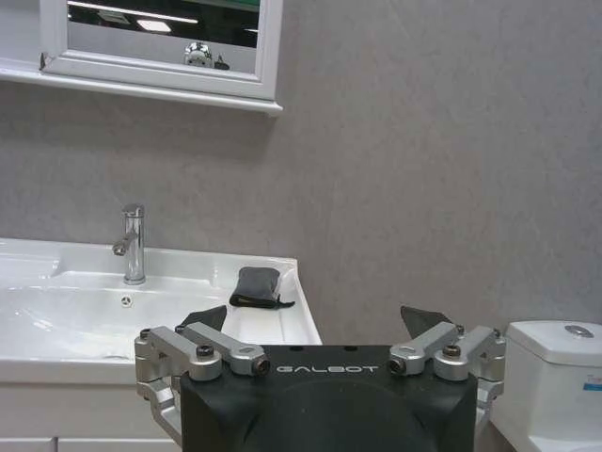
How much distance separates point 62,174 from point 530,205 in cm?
131.3

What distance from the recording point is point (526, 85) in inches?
40.86

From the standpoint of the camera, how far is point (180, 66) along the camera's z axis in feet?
2.611

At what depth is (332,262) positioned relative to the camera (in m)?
1.053

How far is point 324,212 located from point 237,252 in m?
0.262

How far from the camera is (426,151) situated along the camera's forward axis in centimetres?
103.3

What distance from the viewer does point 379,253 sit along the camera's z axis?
3.513 ft

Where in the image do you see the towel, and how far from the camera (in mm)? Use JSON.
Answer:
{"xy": [255, 286], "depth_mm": 865}

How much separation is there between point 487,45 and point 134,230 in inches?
41.42

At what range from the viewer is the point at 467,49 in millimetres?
996

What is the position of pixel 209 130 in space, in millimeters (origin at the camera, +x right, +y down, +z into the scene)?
(-221, -251, 934)

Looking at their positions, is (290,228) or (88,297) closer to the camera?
(88,297)

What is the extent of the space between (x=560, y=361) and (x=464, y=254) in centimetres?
38.0

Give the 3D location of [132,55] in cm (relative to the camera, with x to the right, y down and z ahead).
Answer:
(-36.5, -38.8, 81.3)

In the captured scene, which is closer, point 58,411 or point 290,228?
point 58,411

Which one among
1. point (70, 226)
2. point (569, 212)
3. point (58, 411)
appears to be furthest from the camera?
point (569, 212)

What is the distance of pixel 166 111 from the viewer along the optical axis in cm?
91.2

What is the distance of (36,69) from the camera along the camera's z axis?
762 mm
